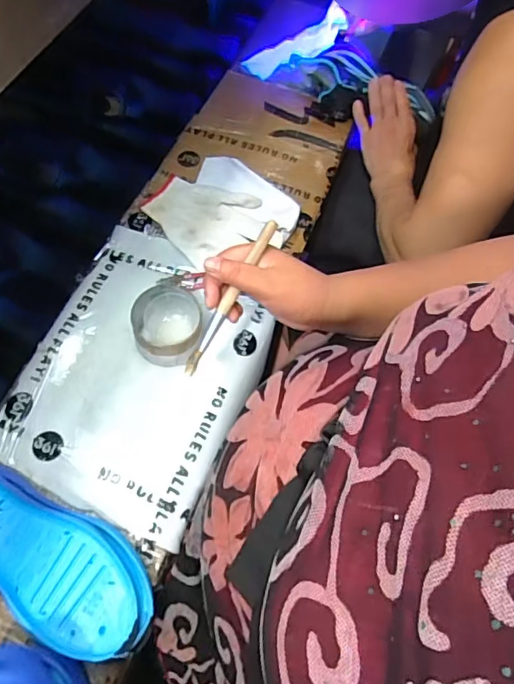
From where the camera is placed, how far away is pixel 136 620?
465mm

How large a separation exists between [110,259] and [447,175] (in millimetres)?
434

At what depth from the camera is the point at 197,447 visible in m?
0.567

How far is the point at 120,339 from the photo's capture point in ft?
2.041

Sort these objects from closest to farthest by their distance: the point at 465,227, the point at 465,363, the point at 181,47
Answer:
1. the point at 465,363
2. the point at 465,227
3. the point at 181,47

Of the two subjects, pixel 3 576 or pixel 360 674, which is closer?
pixel 360 674

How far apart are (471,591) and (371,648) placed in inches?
2.12

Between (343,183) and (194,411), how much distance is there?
47.2 cm

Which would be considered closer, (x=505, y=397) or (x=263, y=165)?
(x=505, y=397)

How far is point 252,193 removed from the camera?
71.4 centimetres

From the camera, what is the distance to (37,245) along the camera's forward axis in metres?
0.722

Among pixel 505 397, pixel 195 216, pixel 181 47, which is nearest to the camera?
pixel 505 397

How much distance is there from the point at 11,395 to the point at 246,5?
91.5 centimetres

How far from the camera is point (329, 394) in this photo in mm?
402

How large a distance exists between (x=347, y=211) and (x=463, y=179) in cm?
23.3

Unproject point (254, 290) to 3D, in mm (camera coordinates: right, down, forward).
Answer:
(-3, -45, 425)

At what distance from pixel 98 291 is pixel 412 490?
0.501 metres

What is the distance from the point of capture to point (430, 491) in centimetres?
23.7

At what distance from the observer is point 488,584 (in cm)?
19.5

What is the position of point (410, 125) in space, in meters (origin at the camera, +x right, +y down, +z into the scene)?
(0.244, -0.347, 0.788)

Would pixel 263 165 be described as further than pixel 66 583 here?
Yes

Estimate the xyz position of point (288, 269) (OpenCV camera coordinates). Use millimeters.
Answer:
(26, -64, 434)

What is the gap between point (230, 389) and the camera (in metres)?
0.600
